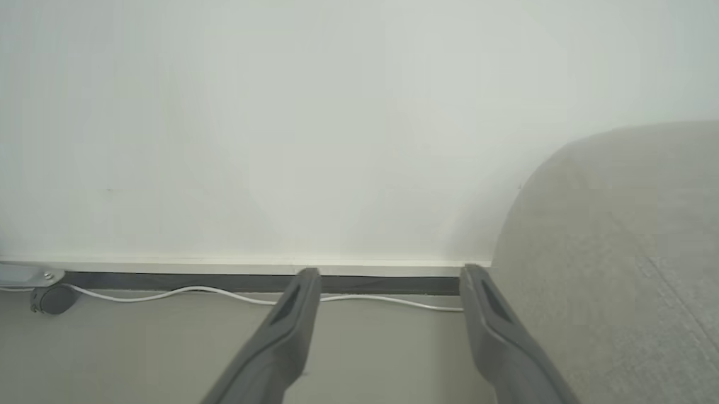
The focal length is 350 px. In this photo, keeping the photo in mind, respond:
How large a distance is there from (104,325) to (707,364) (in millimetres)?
801

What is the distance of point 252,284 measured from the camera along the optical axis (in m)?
0.65

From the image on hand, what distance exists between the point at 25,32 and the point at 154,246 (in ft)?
1.14

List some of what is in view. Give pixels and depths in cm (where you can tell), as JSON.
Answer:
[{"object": "white wall", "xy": [286, 105], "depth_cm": 47.4}, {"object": "white cord", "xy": [215, 290]}]

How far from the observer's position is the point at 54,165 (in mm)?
578

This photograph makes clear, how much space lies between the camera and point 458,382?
1.494 ft

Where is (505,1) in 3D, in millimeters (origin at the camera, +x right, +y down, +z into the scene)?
(153, -210, 379)

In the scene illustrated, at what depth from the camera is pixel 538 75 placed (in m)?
0.41

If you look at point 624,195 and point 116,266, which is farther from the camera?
point 116,266

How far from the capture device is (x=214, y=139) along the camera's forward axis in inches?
20.26

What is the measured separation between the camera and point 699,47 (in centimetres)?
36.4

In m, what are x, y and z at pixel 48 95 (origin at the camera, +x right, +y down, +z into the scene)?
(-0.428, -0.145, 0.513)

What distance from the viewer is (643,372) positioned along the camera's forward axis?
131 mm

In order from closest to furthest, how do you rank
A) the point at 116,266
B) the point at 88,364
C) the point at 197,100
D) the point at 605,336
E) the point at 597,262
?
1. the point at 605,336
2. the point at 597,262
3. the point at 197,100
4. the point at 88,364
5. the point at 116,266

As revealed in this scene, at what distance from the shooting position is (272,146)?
508 millimetres

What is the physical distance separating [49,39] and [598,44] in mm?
658

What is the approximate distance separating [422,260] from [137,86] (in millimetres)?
476

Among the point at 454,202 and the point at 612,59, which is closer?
the point at 612,59
